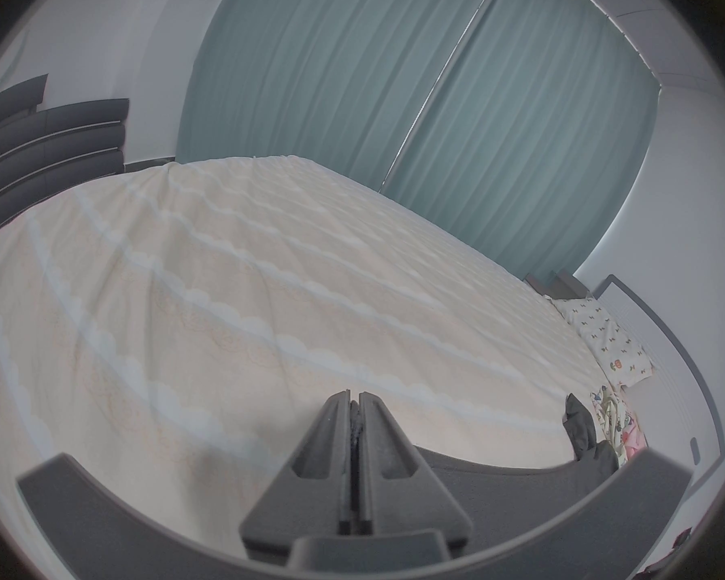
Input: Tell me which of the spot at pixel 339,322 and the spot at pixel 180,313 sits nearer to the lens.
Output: The spot at pixel 180,313
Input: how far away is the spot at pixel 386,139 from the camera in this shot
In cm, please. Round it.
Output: About 109 cm
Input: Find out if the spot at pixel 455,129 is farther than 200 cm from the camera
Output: No
